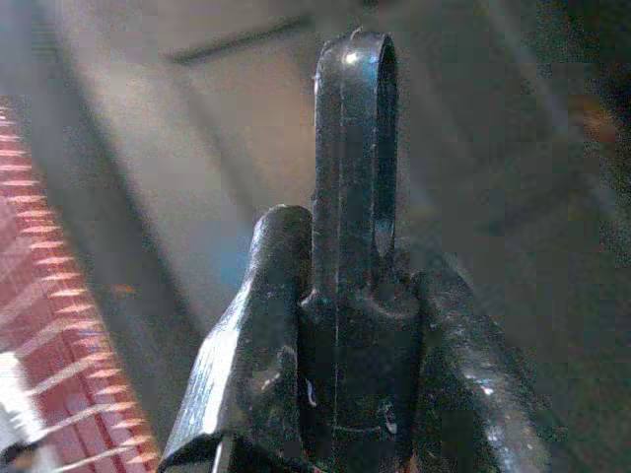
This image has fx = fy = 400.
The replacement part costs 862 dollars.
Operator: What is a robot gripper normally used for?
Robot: Grasping and holding objects
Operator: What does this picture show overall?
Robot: A close-up of a glossy black part with an upright loop, between two dark gripper-like pieces, with a blurry grey background and a red, light-lined surface at the left.
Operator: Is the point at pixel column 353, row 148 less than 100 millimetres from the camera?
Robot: Yep
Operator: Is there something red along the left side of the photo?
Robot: Yes, there is
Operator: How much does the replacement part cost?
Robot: 862 dollars
